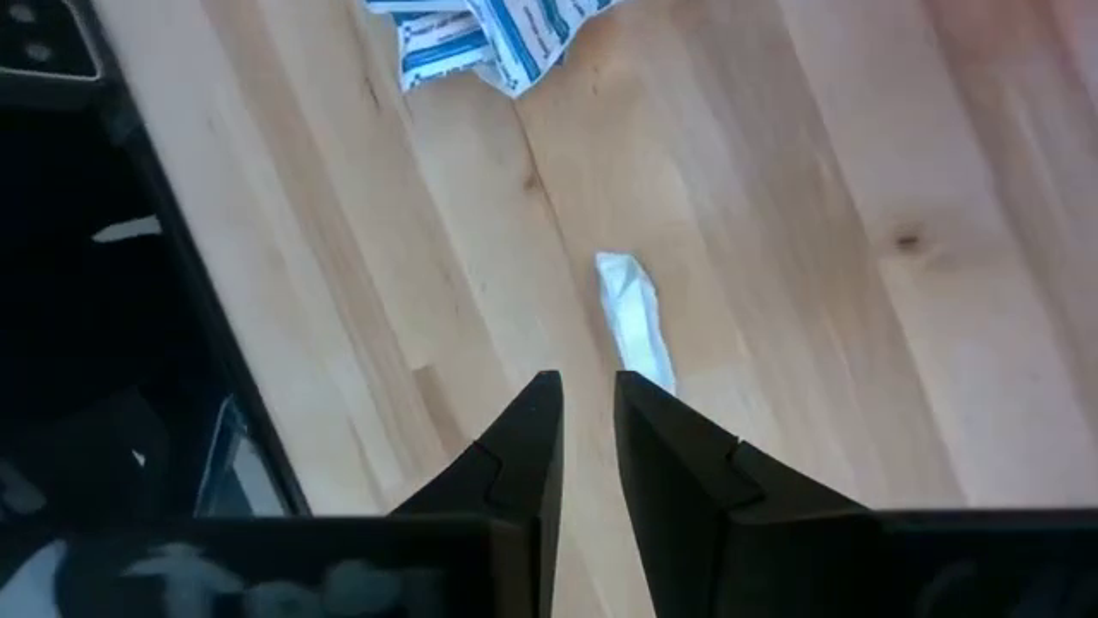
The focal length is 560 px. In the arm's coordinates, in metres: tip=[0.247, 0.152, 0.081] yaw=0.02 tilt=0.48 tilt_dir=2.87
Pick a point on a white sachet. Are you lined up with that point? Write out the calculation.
White sachet: at (630, 306)
Where the gripper would land: (699, 311)
Offset right in the image ~ -0.021 m
Offset up in the image ~ 0.001 m
Image right, in the arm's axes = (cos(yaw), sin(yaw)) = (cos(0.02), sin(0.02)) = (1.000, 0.020)
Image up, in the arm's axes = (-sin(yaw), cos(yaw)) = (-0.020, 1.000)
Move = offset right * image right + offset up * image up = -0.021 * (1.000, 0.020) + 0.001 * (-0.020, 1.000) = (-0.021, 0.001) m
New position = tip + move = (0.247, 0.152) + (-0.021, 0.001) = (0.226, 0.153) m
Length of the move = sqrt((-0.021)**2 + 0.001**2) = 0.021 m
Lined up (within 0.02 m)? 0.021 >= 0.02, so no
